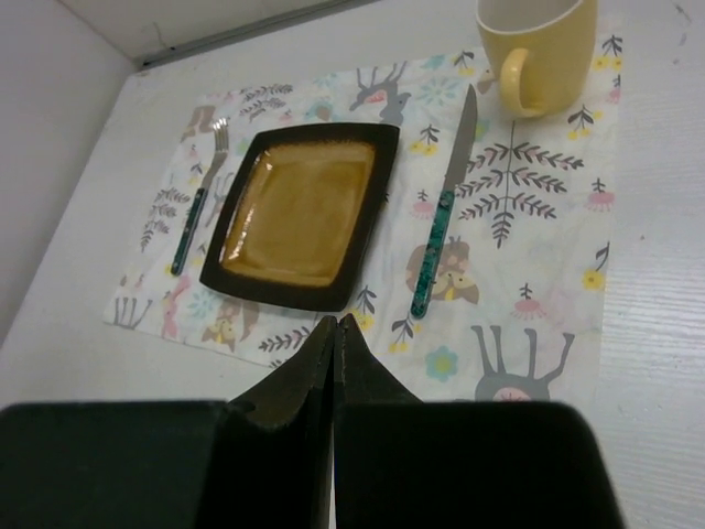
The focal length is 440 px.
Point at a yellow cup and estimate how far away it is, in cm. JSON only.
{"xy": [537, 41], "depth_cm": 29.2}
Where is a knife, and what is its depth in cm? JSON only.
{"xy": [456, 170], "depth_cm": 39.1}
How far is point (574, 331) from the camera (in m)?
0.30
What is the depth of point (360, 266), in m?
0.38
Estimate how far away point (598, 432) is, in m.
0.27
